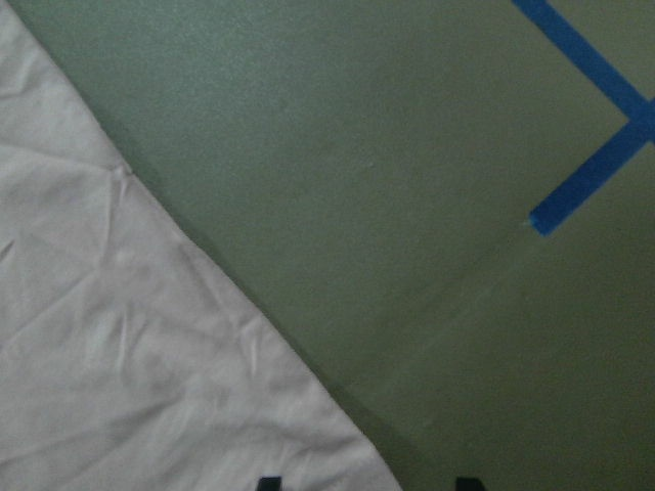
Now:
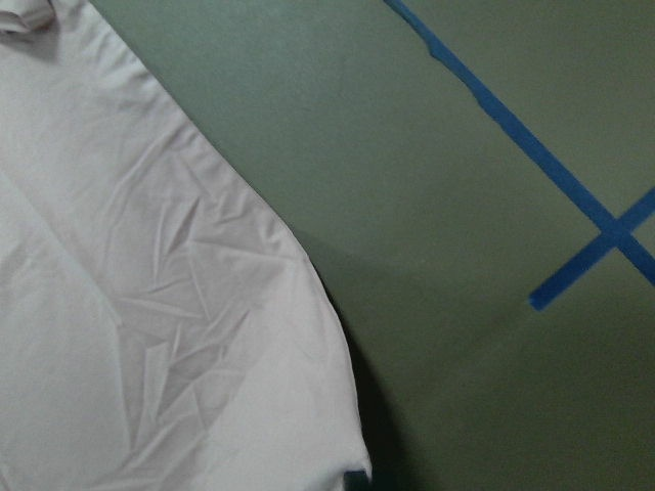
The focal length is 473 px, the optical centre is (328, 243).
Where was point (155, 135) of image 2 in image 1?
out of view
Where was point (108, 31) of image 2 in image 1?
out of view
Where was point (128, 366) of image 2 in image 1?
out of view
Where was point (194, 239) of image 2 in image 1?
out of view
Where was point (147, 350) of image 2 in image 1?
out of view
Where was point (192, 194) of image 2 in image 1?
out of view
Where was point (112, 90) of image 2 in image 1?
out of view
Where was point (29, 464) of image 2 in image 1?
out of view
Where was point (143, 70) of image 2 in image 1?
out of view
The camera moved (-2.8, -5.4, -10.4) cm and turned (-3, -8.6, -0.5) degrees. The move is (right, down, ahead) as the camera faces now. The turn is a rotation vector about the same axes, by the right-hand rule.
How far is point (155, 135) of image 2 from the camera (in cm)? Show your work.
Match in image 1: out of view, so can't triangulate
Depth by eye ≈ 30.6 cm
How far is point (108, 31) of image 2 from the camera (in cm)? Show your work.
Match in image 1: out of view, so can't triangulate
Depth by eye ≈ 31.7 cm
